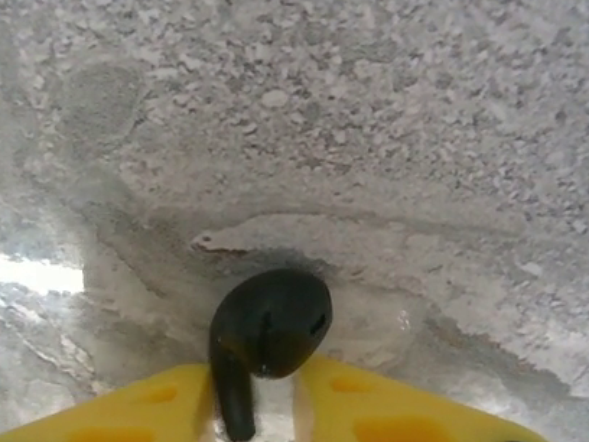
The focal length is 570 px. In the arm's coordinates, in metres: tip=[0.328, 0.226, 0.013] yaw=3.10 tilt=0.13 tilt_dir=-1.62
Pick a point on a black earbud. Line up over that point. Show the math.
Black earbud: at (267, 331)
Going straight down, the gripper lands at: (252, 386)
Gap right in the picture ≈ 0.002 m
Gap up in the picture ≈ 0.017 m
Picture right, in the arm's axes = (cos(yaw), sin(yaw)) = (cos(3.10), sin(3.10)) = (-0.999, 0.042)
Picture up, in the arm's axes = (-sin(yaw), cos(yaw)) = (-0.042, -0.999)
Move = gap right × picture right + gap up × picture up = 0.002 × (-0.999, 0.042) + 0.017 × (-0.042, -0.999) = (-0.003, -0.017) m
Target = tip + move = (0.328, 0.226) + (-0.003, -0.017) = (0.325, 0.209) m
Distance to move = √((-0.003)² + (-0.017)²) = 0.017 m
Lined up to begin with (within 0.02 m)? 0.017 < 0.02, so yes
